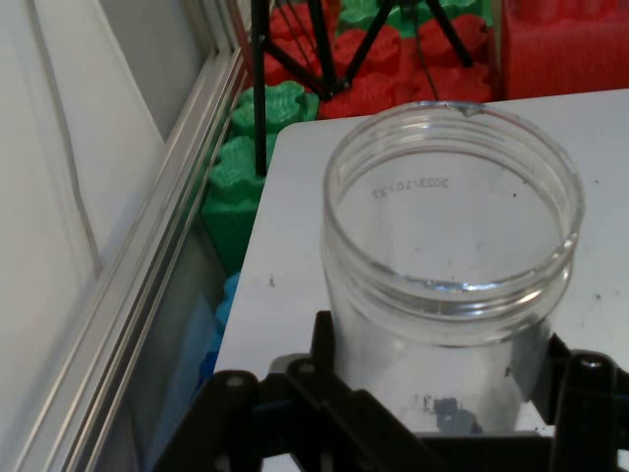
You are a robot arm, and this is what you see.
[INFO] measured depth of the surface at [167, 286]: 29.8 inches
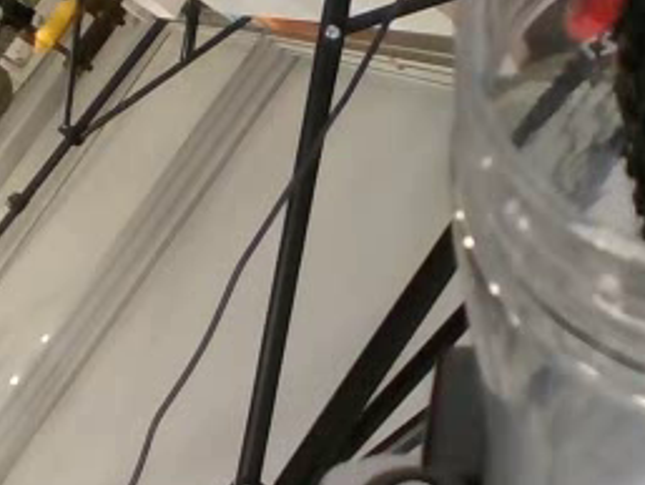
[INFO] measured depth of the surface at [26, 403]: 117.1 inches
